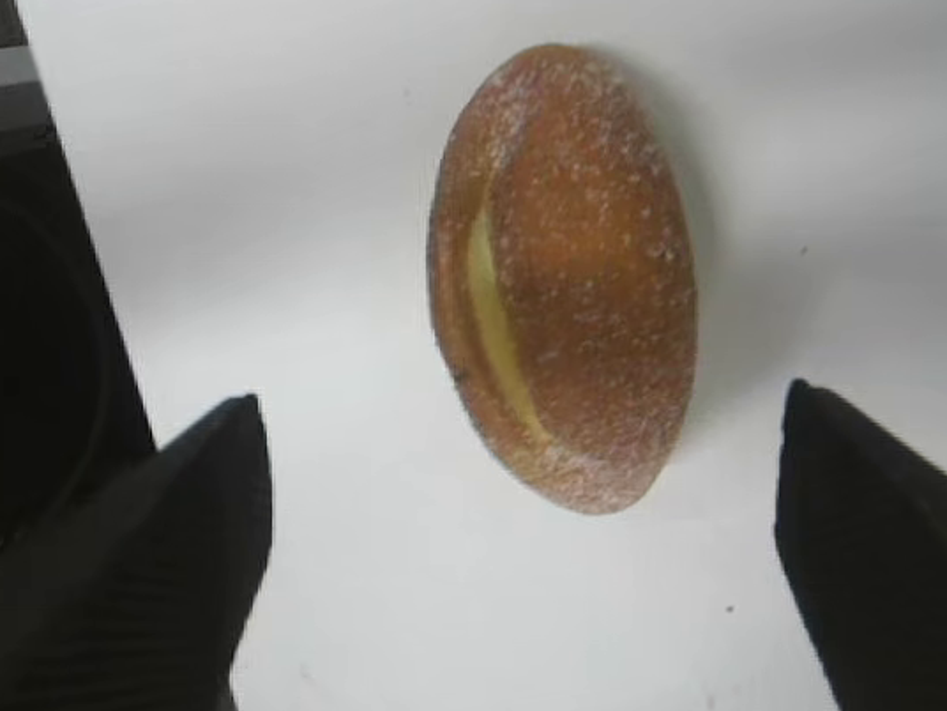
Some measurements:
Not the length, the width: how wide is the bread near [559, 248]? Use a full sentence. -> The true width of the bread near [559, 248] is 62 millimeters.
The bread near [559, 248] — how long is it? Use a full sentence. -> The estimated length of the bread near [559, 248] is 115 millimeters.
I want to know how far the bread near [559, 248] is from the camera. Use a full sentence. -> The range from the camera to the bread near [559, 248] is 191 millimeters.
